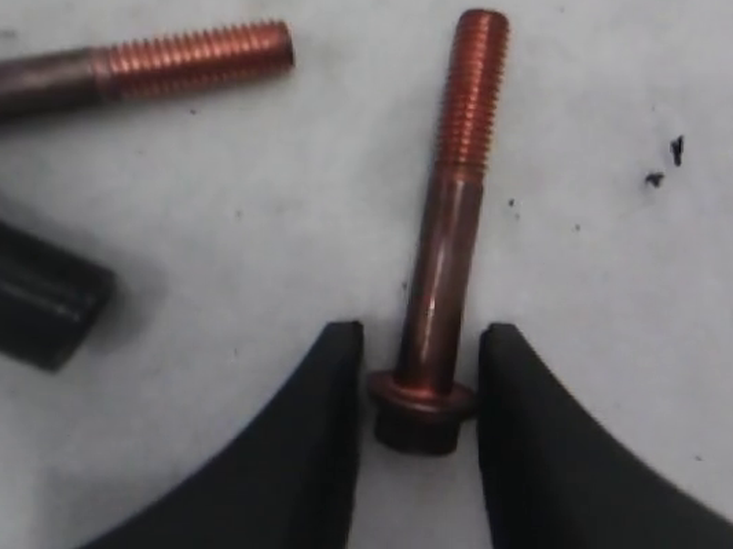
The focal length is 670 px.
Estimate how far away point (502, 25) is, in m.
0.105
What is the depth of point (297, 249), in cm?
10.9
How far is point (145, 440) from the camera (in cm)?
11.0
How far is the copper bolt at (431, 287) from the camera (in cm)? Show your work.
Actual size ≈ 6.7 cm
Edges: (416, 451), (455, 28)
Size in the image = √((455 - 416)² + (451 - 28)²) = 425 px
Distance from the camera = focal length × actual size / size in the image = 670 × 6.7 / 425 = 10.6 cm
